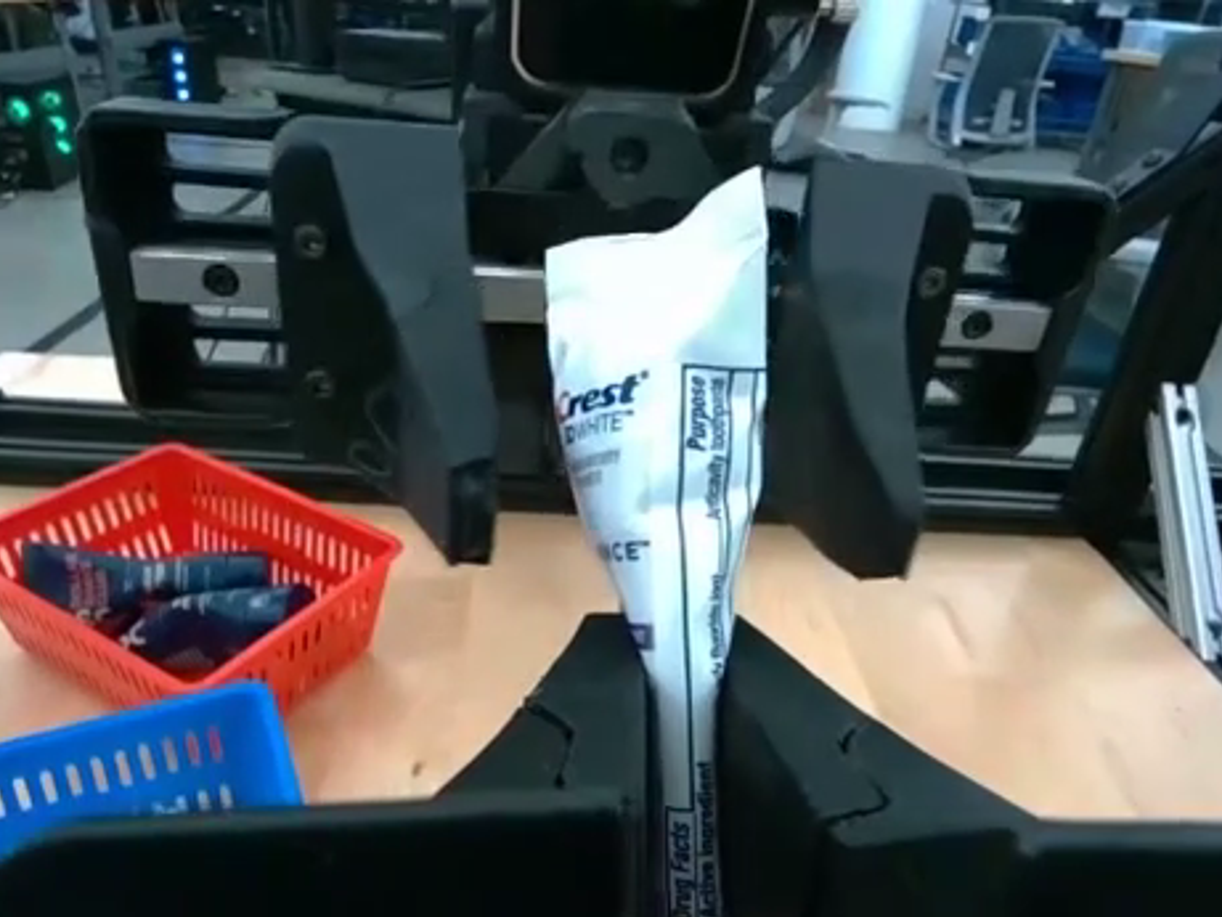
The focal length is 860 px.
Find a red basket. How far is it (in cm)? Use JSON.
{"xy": [170, 504], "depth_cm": 42.0}
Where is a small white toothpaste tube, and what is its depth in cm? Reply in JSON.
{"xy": [653, 295], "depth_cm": 9.3}
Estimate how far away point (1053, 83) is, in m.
4.232
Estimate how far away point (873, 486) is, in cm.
9.8
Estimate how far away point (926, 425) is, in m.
0.189
